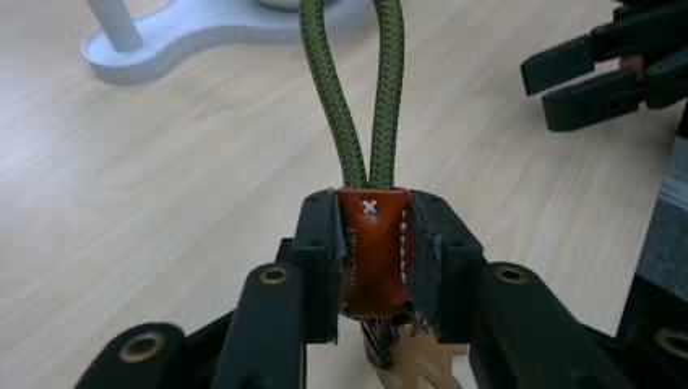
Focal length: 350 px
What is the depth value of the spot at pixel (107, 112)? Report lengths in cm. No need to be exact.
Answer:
About 23 centimeters
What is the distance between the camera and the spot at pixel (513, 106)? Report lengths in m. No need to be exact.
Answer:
About 0.26 meters
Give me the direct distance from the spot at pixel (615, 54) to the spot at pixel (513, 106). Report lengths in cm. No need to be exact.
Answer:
About 6 centimeters
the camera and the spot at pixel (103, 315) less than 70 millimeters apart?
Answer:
No
